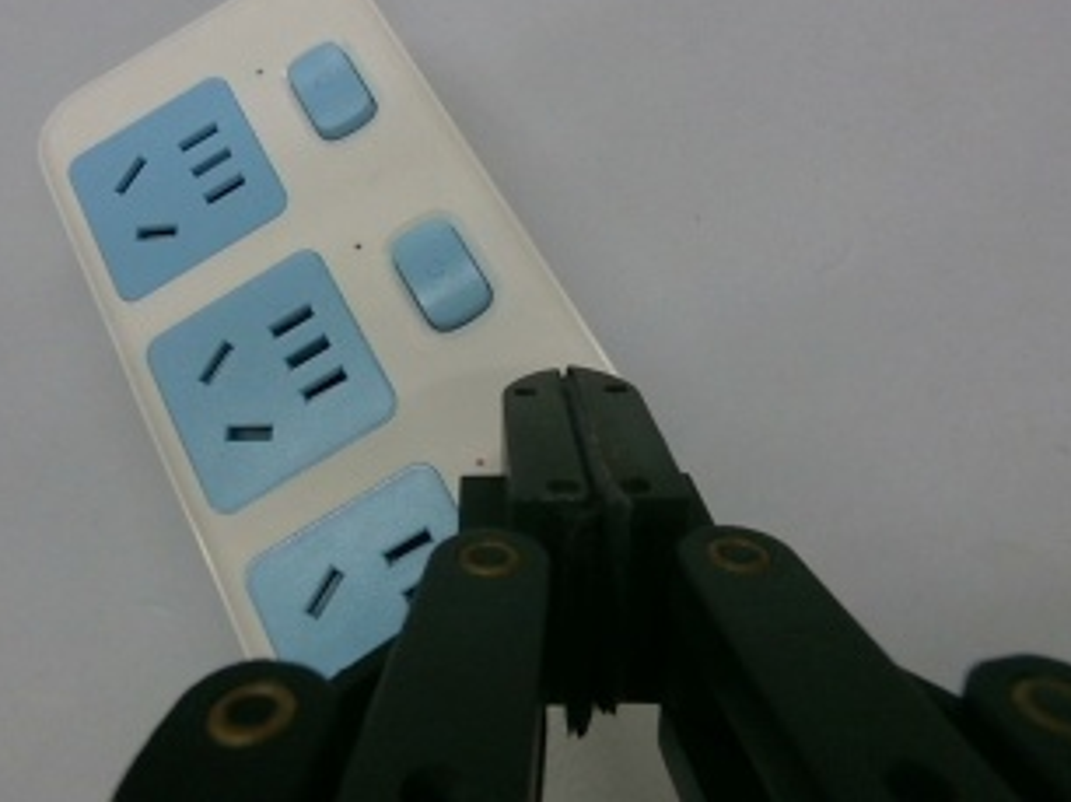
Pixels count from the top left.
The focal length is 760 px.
Q: Suppose the photo fades out column by column, beginning on the right. Is the power strip gone before the middle of the picture?
A: no
Q: Turning the picture 90 degrees clockwise into portrait, which half would hold the power strip, the top or bottom?
A: top
